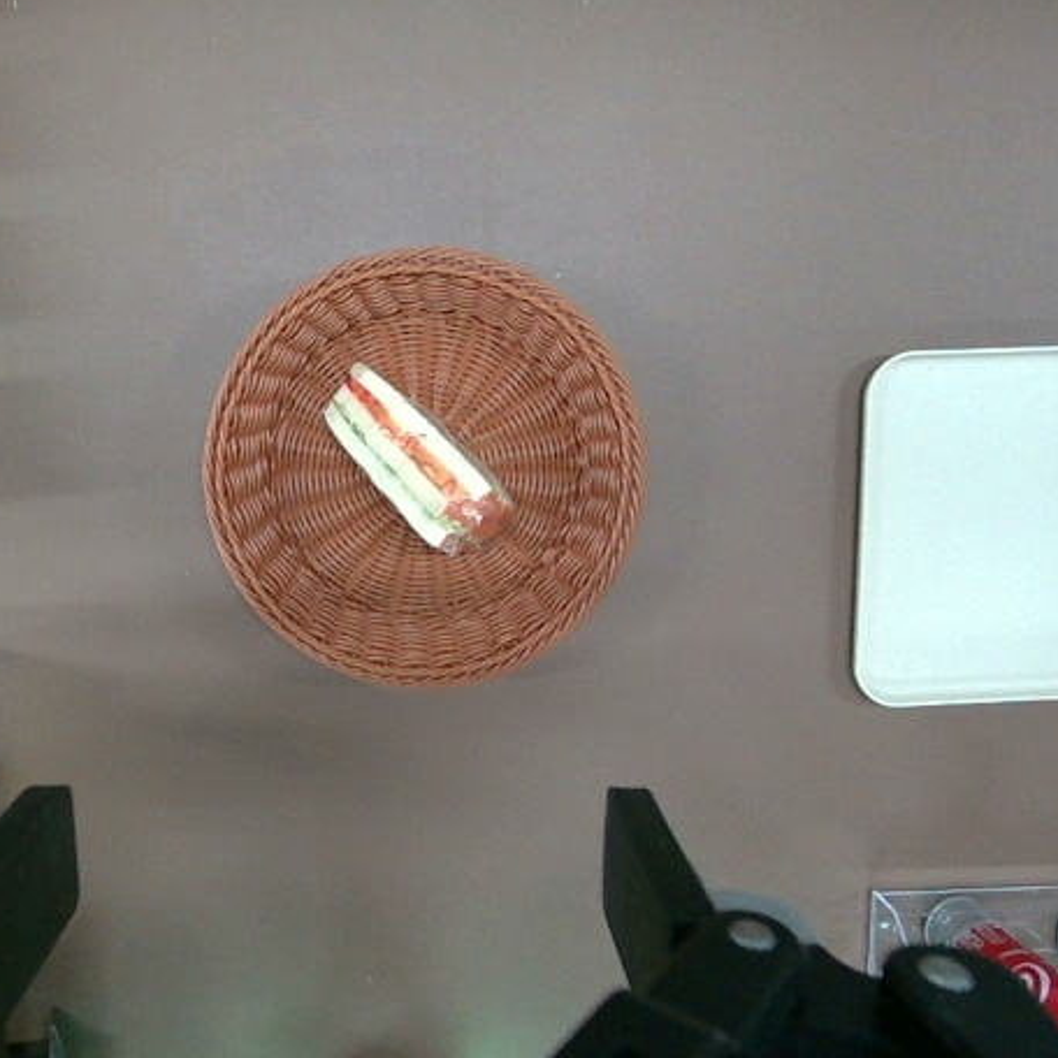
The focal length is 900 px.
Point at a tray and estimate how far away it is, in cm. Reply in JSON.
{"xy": [1003, 523], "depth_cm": 63.2}
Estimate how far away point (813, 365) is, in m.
0.615
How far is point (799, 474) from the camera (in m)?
0.627
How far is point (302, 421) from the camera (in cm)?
59.8
